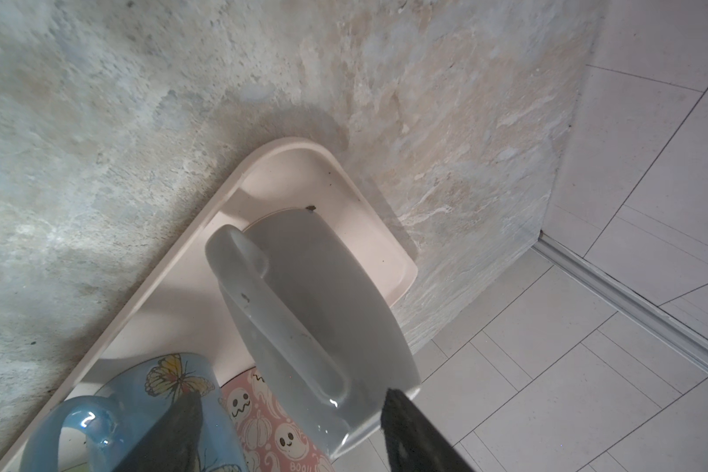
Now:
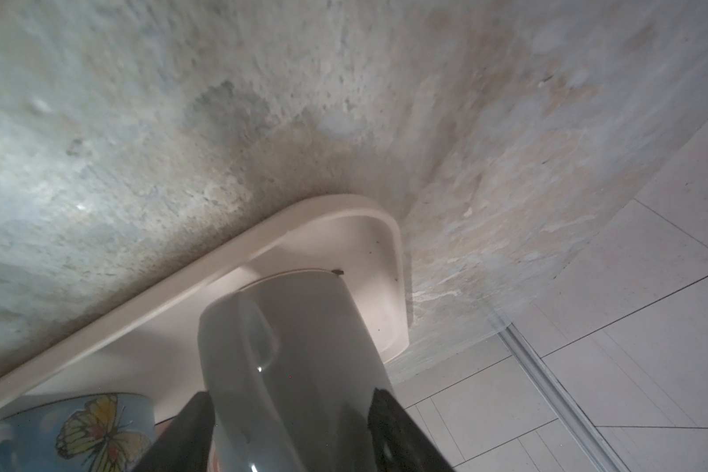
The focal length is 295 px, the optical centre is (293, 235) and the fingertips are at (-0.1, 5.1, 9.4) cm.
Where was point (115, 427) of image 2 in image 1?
[183, 374]
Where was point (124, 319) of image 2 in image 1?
[160, 270]
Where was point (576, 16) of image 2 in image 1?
out of view
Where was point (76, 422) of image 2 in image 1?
[154, 374]
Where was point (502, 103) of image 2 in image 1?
[376, 35]
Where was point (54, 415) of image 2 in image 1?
[140, 373]
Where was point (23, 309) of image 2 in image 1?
[98, 283]
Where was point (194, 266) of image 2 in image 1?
[193, 222]
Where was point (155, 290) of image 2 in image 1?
[173, 246]
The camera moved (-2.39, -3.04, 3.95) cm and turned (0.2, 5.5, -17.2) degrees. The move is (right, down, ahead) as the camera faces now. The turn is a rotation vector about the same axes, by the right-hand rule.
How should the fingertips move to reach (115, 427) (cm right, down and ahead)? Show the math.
In image 1: (183, 374)
Lens distortion: small
With the camera's turn undone = (183, 374) rotated by (-0.2, -5.5, 17.2) degrees = (111, 337)
Parallax in y = 337 − 427 = -90 px
Pixels from centre = 337 − 235 = 102 px
Depth = (focal length × move down − pixels from centre × move ahead) ÷ parallax = (295 × (-3.04) − 102 × 3.95) ÷ (-90) = (-896.8 − 402.9) ÷ (-90) = -1299.7 ÷ (-90) = 14.4 cm
Right of the camera ≈ -8.7 cm
Down from the camera ≈ 8.7 cm
Offset = (right, down, depth) − fingertips = (-8.7, 8.7, 14.4) − (-0.1, 5.1, 9.4) = (-8.6, 3.6, 5.0) cm
If I closed now, would that point be between the fingertips? no
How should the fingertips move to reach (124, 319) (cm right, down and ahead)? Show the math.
In image 1: (160, 270)
Lens distortion: small
With the camera's turn undone = (160, 270) rotated by (-0.2, -5.5, 17.2) degrees = (120, 225)
Parallax in y = 225 − 319 = -94 px
Pixels from centre = 225 − 235 = -10 px
Depth = (focal length × move down − pixels from centre × move ahead) ÷ parallax = (295 × (-3.04) − (-10) × 3.95) ÷ (-94) = (-896.8 − (-39.5)) ÷ (-94) = -857.3 ÷ (-94) = 9.1 cm
Right of the camera ≈ -5.2 cm
Down from the camera ≈ 2.4 cm
Offset = (right, down, depth) − fingertips = (-5.2, 2.4, 9.1) − (-0.1, 5.1, 9.4) = (-5.1, -2.7, -0.3) cm
If I closed now, would that point be between the fingertips? no
